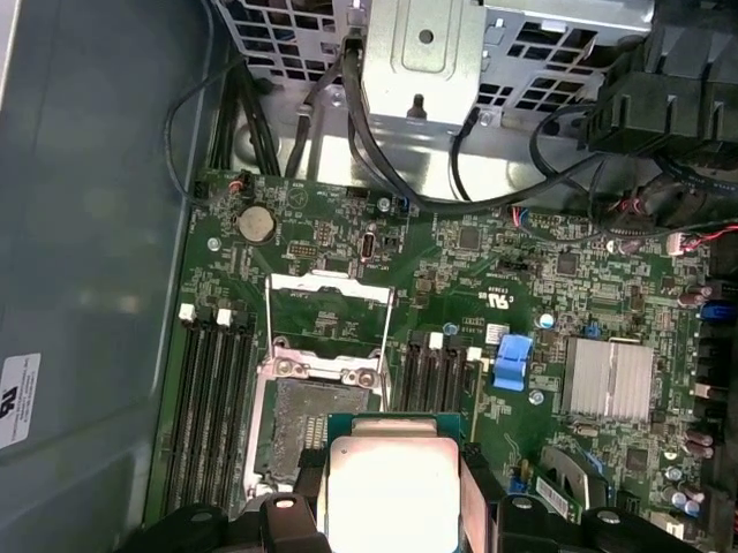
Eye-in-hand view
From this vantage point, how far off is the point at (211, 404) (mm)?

256

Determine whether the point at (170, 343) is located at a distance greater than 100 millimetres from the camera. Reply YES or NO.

YES

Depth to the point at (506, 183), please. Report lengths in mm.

282

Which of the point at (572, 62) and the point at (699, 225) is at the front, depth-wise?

point at (572, 62)

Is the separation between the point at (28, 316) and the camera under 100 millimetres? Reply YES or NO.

NO

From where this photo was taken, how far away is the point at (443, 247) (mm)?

265

